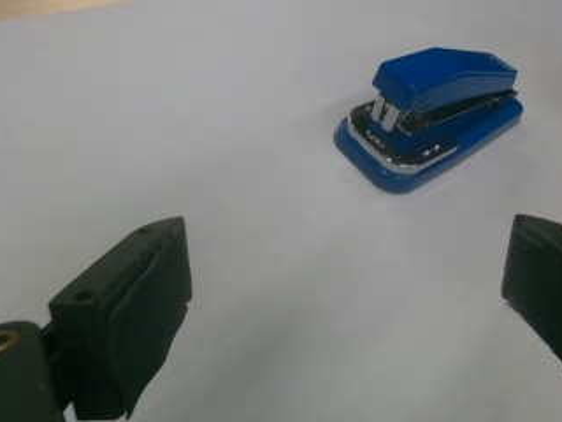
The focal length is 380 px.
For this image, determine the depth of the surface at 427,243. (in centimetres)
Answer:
18.5 centimeters
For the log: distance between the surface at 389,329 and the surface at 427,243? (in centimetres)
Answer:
5.1 centimeters
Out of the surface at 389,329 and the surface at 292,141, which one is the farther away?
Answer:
the surface at 292,141
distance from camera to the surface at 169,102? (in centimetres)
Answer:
23.1 centimeters
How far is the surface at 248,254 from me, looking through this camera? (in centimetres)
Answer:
17.5 centimeters
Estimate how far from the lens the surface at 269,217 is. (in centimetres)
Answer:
18.8 centimeters
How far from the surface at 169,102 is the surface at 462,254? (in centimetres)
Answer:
18.4 centimeters
